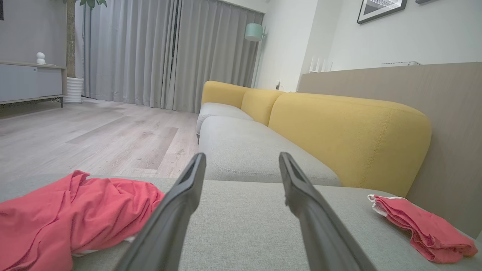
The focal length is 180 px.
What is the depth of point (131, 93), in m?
3.232
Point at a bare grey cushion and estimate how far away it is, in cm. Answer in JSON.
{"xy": [241, 146], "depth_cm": 81.8}
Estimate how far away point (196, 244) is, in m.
0.255
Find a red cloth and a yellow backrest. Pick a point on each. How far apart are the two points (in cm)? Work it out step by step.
Red cloth: pixel (79, 215), depth ≈ 18.3 cm
Yellow backrest: pixel (367, 136), depth ≈ 73.9 cm
Difference across the image ≈ 68.7 cm
Depth difference = 73.9 - 18.3 = 55.6 cm
Distance = √(difference across the image² + depth difference²) = √(68.7² + 55.6²) = 88.4 cm
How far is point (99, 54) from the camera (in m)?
2.947
